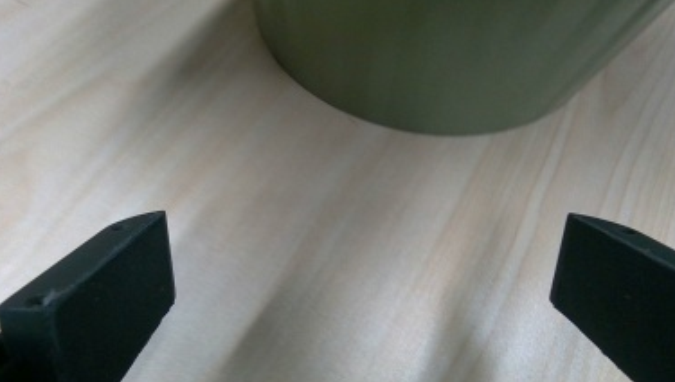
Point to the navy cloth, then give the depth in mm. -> I don't see any navy cloth in this image.
